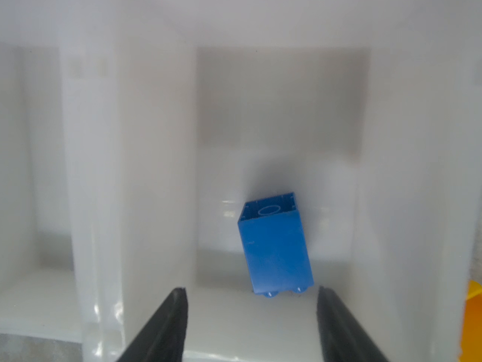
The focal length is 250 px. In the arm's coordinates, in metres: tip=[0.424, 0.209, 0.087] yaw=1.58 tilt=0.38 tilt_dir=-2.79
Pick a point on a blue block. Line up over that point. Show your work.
Blue block: at (269, 222)
Going straight down, the gripper lands at: (259, 257)
Gap right in the image ≈ 0.005 m
Gap up in the image ≈ 0.018 m
Image right, in the arm's axes = (cos(yaw), sin(yaw)) = (cos(1.58), sin(1.58)) = (-0.009, 1.000)
Image up, in the arm's axes = (-sin(yaw), cos(yaw)) = (-1.000, -0.009)
Move = gap right × image right + gap up × image up = 0.005 × (-0.009, 1.000) + 0.018 × (-1.000, -0.009) = (-0.018, 0.005) m
Target = tip + move = (0.424, 0.209) + (-0.018, 0.005) = (0.406, 0.214) m
Distance to move = √((-0.018)² + 0.005²) = 0.019 m
Lined up to begin with (within 0.02 m)? 0.019 < 0.02, so yes
